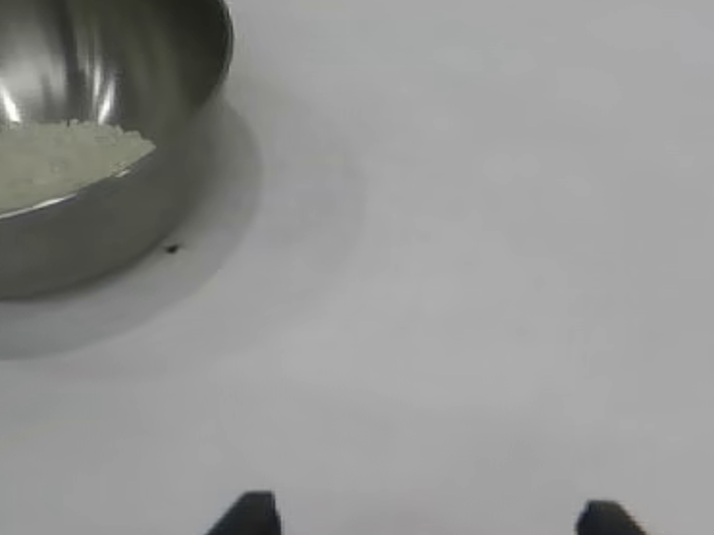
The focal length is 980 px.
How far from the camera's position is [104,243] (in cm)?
36.7

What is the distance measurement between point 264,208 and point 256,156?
0.110 ft

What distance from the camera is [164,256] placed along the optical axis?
16.07 inches

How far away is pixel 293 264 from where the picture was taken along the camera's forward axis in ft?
1.315

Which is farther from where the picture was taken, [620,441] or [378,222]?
[378,222]

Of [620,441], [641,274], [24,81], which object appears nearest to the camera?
[620,441]

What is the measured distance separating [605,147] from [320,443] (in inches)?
7.65

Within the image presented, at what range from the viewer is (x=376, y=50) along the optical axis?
49.6 cm

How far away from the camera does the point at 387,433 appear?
0.343 m

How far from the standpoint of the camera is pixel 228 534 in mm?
108

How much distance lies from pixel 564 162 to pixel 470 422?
145 millimetres

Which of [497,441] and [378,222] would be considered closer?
[497,441]

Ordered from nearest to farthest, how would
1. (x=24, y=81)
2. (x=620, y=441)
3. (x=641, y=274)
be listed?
(x=620, y=441)
(x=641, y=274)
(x=24, y=81)

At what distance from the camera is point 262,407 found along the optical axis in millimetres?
354

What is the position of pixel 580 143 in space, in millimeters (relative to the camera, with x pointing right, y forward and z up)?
(100, 440, 56)

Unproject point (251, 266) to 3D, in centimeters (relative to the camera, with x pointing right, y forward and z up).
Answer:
(-4.2, 40.1, 0.0)

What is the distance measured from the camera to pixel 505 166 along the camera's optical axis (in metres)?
0.433

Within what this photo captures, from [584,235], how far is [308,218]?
4.53 inches

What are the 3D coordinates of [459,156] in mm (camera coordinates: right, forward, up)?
(45, 439, 49)

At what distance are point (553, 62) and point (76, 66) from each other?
221 millimetres

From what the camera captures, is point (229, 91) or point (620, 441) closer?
point (620, 441)

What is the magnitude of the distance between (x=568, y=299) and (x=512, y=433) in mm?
67

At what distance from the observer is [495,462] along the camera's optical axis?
33.2 cm
